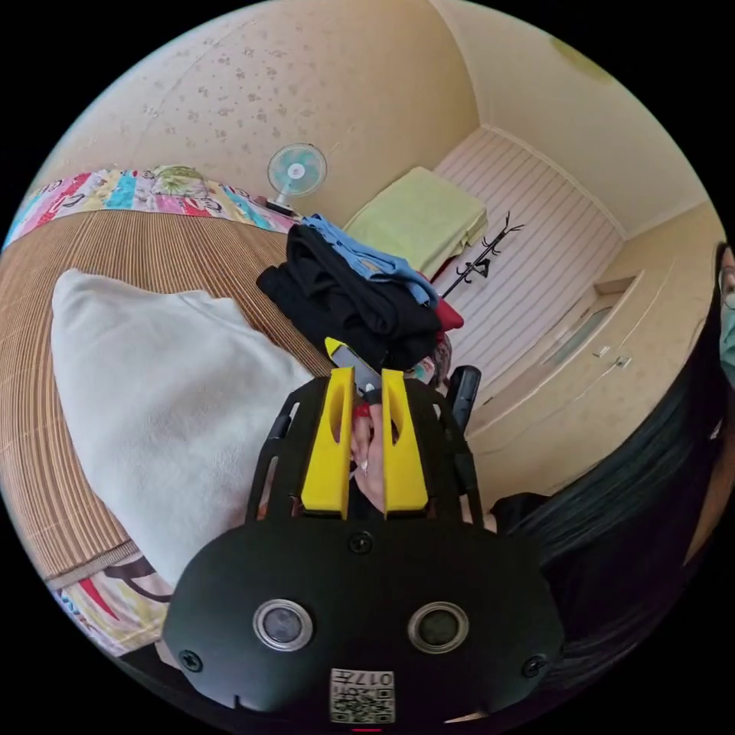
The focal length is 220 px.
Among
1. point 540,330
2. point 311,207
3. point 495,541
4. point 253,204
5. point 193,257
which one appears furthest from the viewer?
point 540,330

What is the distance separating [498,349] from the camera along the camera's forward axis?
2.48m

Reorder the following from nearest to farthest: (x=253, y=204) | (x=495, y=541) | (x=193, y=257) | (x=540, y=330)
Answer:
(x=495, y=541) → (x=193, y=257) → (x=253, y=204) → (x=540, y=330)

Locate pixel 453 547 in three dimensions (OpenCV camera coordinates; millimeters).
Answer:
(22, 46, 44)

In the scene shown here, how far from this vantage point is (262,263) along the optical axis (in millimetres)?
612

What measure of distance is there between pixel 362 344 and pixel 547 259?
114.17 inches

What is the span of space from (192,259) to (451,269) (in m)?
2.63

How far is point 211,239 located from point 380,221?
2.13 meters

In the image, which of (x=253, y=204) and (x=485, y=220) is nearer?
(x=253, y=204)

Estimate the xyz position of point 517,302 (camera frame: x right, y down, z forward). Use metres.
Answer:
(1.814, -0.897, 2.211)

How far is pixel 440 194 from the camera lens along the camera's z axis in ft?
6.02

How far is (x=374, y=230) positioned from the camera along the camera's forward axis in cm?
212.5

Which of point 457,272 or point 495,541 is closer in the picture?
point 495,541

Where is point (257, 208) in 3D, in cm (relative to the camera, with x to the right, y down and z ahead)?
(-70.8, -105.2, 101.7)

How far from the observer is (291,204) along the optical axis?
1.37 meters

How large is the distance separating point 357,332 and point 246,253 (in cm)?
51.2

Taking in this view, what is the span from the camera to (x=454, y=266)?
2.33 meters

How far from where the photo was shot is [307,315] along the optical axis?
1.600ft

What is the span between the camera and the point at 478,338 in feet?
8.35

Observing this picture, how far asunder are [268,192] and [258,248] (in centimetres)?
123.0

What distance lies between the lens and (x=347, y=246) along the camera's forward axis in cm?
46.8

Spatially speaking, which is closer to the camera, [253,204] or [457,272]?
[253,204]

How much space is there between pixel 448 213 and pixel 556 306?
172.4cm
